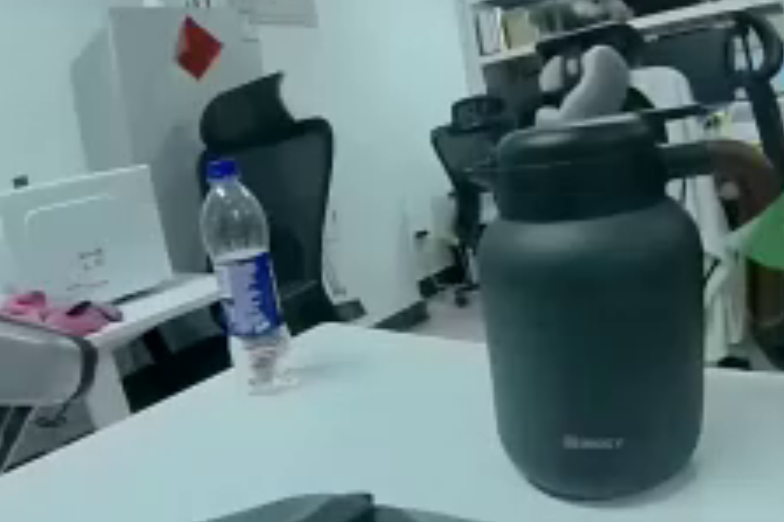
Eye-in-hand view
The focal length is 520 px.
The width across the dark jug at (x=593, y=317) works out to twelve centimetres.
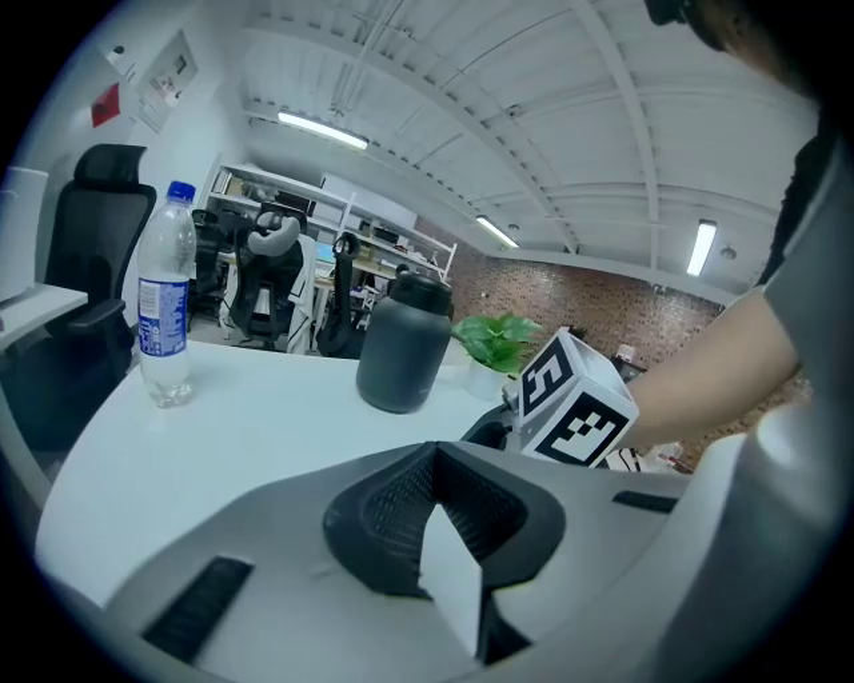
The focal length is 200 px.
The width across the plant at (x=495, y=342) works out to twelve centimetres.
